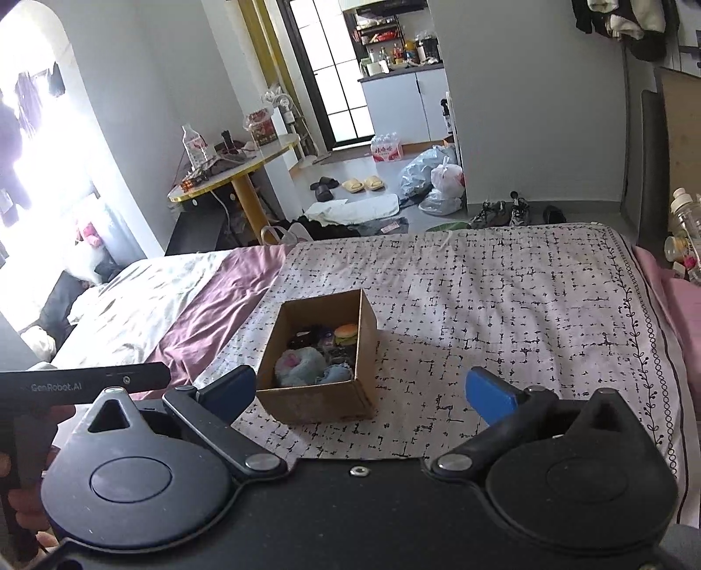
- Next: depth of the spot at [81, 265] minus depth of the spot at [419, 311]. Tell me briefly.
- About 4.2 feet further away.
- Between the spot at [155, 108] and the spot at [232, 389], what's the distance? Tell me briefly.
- About 6.9 feet apart.
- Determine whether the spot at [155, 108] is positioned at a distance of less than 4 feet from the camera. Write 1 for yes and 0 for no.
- 0
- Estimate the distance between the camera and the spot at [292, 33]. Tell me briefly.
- Somewhere near 8.4 feet.
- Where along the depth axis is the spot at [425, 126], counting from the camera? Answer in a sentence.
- It's 8.3 feet away.
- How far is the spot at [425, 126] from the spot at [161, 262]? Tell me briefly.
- About 7.6 feet, straight-line.
